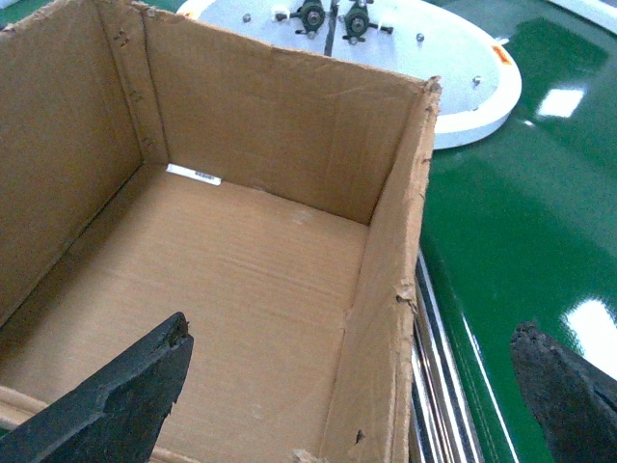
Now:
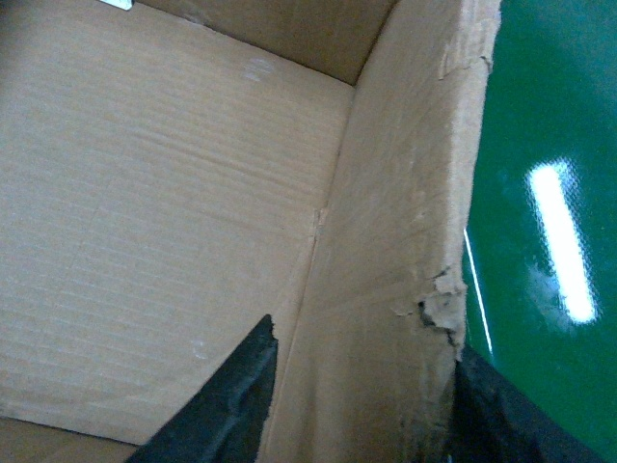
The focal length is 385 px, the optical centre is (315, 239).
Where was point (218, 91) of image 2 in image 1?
[274, 231]
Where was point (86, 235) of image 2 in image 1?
hidden
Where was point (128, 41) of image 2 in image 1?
[217, 203]
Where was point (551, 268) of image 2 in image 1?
hidden
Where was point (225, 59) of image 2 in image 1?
[279, 211]
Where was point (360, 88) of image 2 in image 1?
[371, 226]
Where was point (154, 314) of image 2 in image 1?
[226, 383]
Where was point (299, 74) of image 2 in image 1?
[329, 219]
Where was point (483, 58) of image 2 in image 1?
[420, 194]
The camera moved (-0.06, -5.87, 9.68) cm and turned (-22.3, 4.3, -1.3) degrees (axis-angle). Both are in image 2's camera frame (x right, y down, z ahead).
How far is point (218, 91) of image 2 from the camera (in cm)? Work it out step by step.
Same point in image 1: (274, 231)
Lens distortion: small
Corrected for the turn = (274, 231) rotated by (22.3, -4.3, 1.3) degrees = (241, 69)
Shift in x = 241 - 218 = 23 px
Pixels from centre = 241 - 315 = -74 px
Depth = (focal length * move right - pixels from centre * move ahead) / shift = (385 * (-0.06) - (-74) * 9.68) / 23 = (-23.1 - (-716.32)) / 23 = 693.22 / 23 = 30.1 cm
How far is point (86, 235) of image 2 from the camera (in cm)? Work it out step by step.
Same point in image 1: hidden, so can't triangulate
Depth ≈ 24.6 cm
